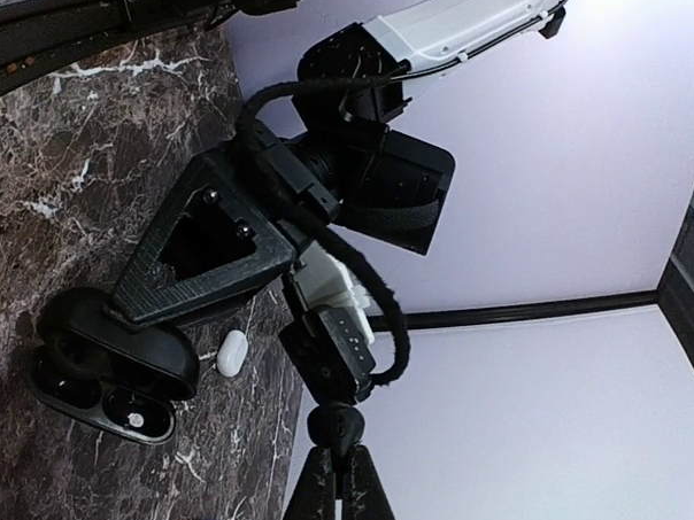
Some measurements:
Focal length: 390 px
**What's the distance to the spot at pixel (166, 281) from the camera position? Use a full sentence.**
By my estimate, the spot at pixel (166, 281) is 0.141m from the camera.

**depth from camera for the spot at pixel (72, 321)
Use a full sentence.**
The camera is separated from the spot at pixel (72, 321) by 0.111m.

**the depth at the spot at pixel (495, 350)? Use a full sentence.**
Along the camera's viewing axis, the spot at pixel (495, 350) is 0.845m out.

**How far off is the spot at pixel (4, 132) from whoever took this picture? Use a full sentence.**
The spot at pixel (4, 132) sits 0.171m from the camera.

